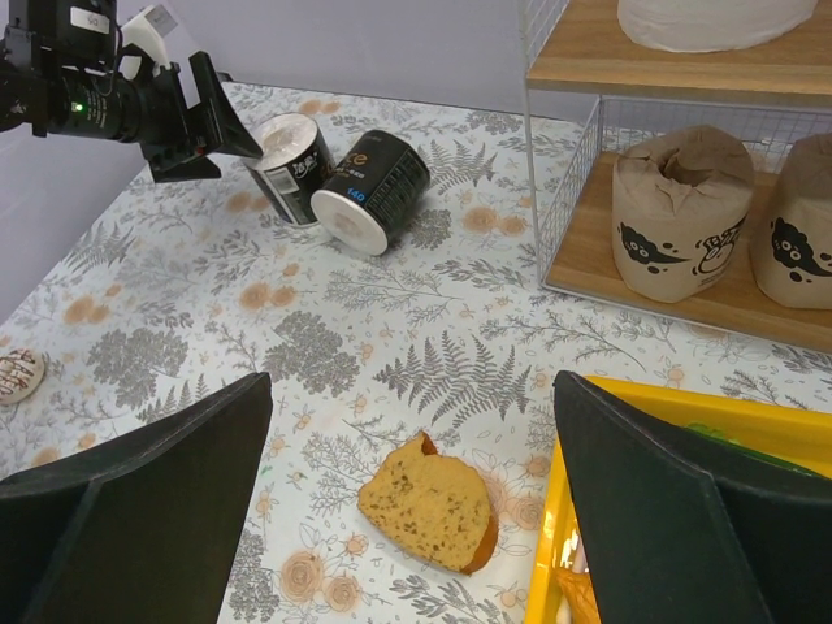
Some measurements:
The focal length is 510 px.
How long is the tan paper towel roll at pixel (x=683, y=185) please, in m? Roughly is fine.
0.14

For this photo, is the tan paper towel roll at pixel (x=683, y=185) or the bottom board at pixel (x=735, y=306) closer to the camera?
tan paper towel roll

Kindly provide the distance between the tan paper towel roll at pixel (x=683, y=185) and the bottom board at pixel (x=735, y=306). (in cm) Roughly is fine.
14

